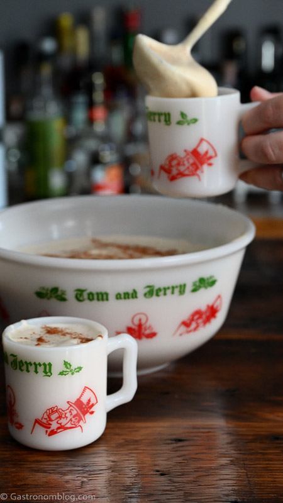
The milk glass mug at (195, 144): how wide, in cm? 9.3 cm.
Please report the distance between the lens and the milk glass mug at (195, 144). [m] 0.981 m.
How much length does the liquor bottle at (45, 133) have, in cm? 26.0 cm.
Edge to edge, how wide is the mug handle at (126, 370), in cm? 2.6 cm.
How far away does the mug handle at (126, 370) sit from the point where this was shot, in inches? 35.6 in.
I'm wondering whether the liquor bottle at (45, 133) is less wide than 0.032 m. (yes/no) No.
